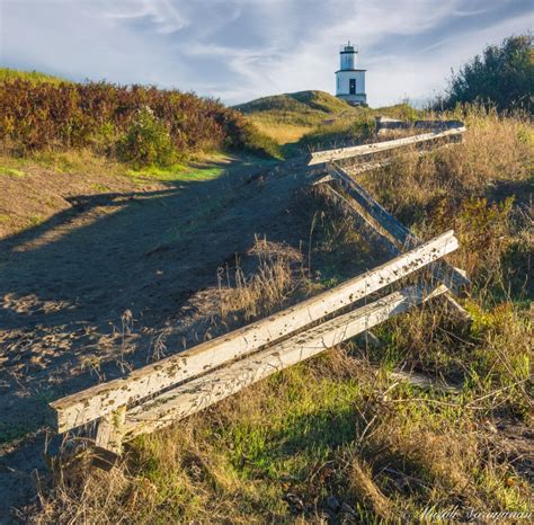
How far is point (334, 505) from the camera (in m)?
3.017
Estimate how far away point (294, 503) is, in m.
3.048
